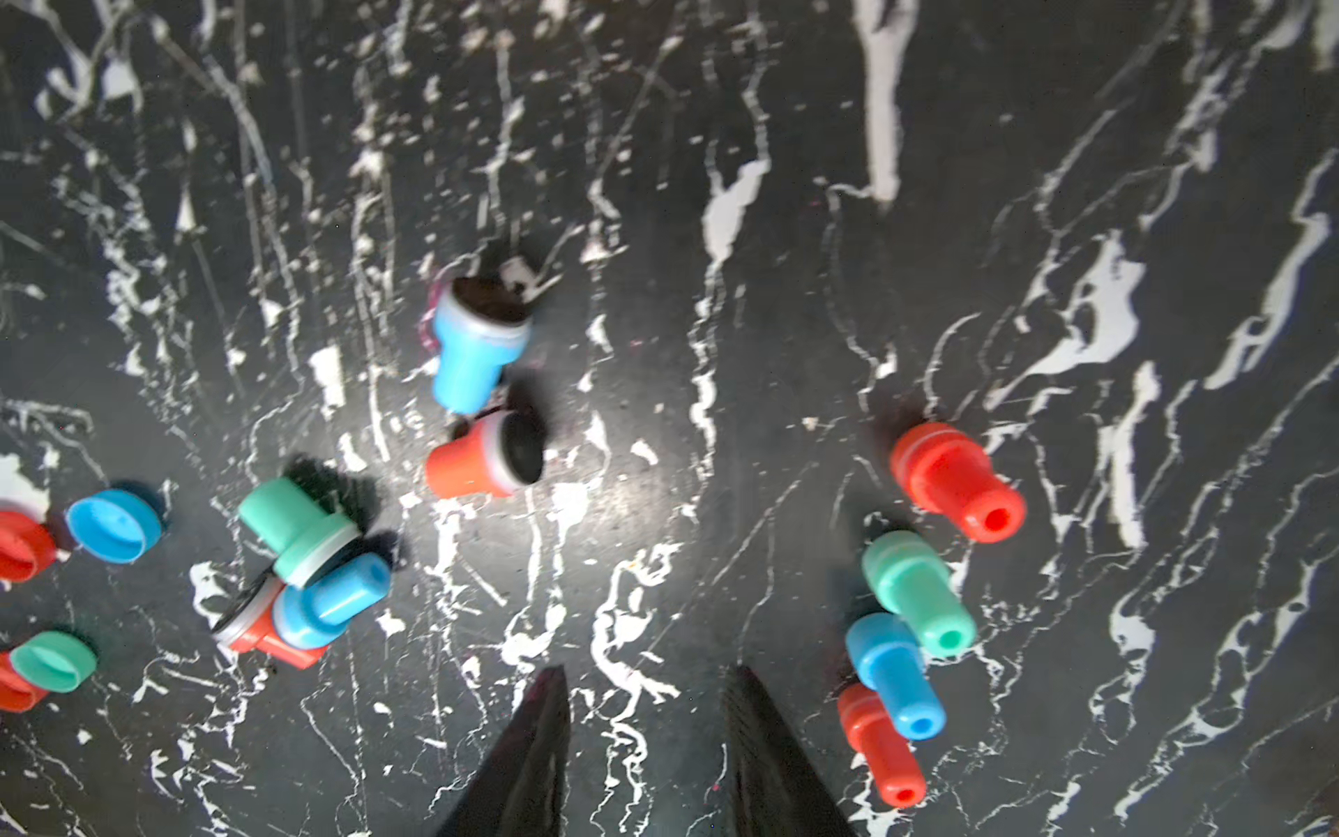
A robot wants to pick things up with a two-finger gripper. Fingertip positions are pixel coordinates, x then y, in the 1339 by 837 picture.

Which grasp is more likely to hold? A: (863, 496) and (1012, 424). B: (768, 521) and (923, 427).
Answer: A

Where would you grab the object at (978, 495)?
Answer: [[860, 519], [1020, 407]]

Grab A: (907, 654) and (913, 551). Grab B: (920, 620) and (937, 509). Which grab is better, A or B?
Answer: B

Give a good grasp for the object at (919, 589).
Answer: [[847, 603], [962, 534]]

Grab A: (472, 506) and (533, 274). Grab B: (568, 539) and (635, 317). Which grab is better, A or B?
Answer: A

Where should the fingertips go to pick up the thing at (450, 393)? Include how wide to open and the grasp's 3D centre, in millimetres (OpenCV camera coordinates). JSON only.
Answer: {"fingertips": [[414, 386], [559, 388]], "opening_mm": 48, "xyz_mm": [-54, -11, 156]}

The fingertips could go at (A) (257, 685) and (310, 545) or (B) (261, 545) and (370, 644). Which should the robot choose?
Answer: B

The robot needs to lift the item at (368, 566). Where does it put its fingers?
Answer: [[225, 503], [384, 624]]

